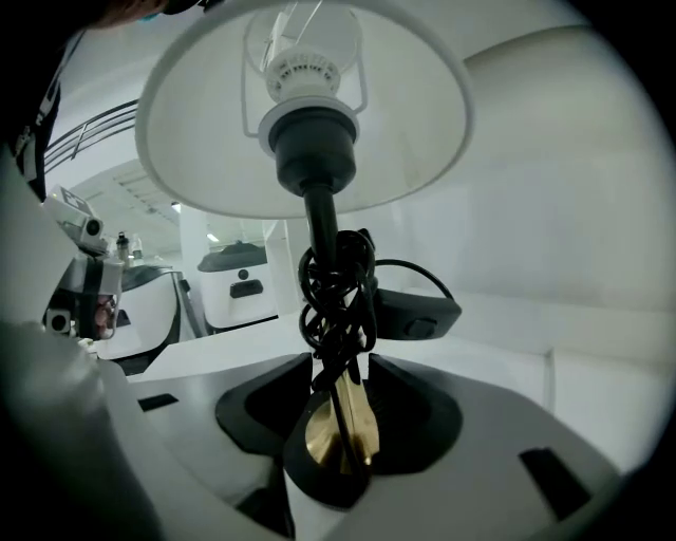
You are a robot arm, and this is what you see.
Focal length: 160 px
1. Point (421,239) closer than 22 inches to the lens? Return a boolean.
true
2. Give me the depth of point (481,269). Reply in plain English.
Point (481,269) lies at roughly 8.0 inches from the camera.
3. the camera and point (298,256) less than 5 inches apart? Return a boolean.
false
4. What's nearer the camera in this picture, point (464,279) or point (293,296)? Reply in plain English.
Between point (464,279) and point (293,296), the one more in the foreground is point (464,279).
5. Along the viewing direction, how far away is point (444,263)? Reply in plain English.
From the lens, point (444,263) is about 10.2 inches away.
